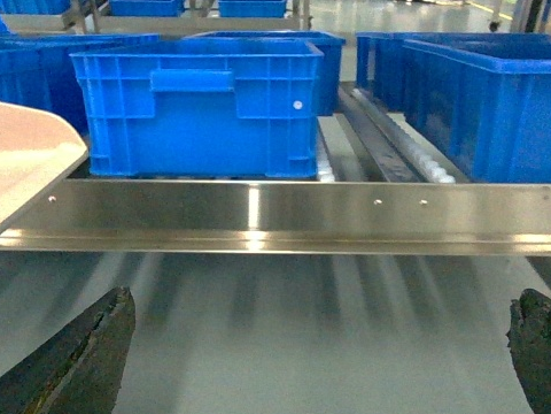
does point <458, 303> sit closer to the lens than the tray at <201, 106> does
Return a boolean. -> false
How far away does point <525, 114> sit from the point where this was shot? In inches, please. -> Around 23.3 in.
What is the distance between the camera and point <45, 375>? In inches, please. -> 2.9 in from the camera.
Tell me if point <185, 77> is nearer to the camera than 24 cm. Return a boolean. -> false
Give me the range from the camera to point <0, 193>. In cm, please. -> 29.9 cm or so.
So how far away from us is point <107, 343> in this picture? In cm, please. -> Point <107, 343> sits about 8.6 cm away.
